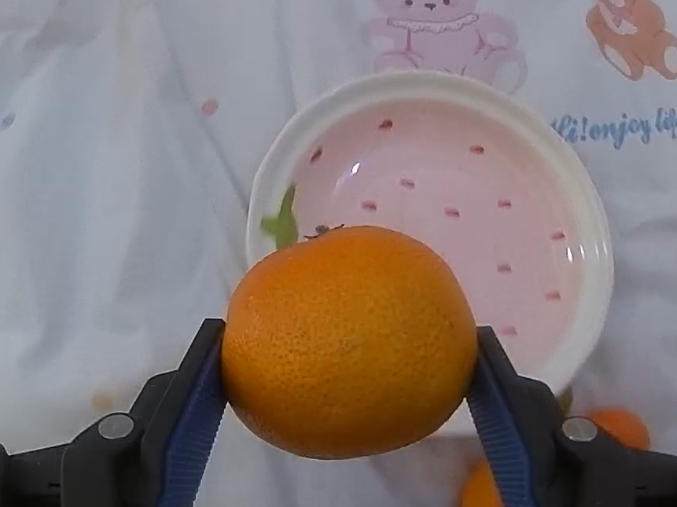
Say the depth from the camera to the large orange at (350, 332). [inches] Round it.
4 in from the camera.
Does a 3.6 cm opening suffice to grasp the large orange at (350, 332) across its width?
no
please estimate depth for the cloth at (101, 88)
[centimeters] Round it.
Roughly 26 cm.
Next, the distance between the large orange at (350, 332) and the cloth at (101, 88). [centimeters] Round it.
Straight line: 24 cm.
